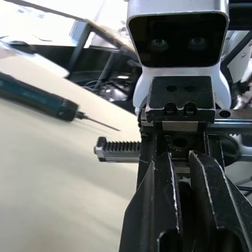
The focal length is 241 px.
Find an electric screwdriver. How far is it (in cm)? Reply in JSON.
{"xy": [25, 93], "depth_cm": 39.6}
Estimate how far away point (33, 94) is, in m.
0.40
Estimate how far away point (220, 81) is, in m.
0.13
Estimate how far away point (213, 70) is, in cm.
12.5
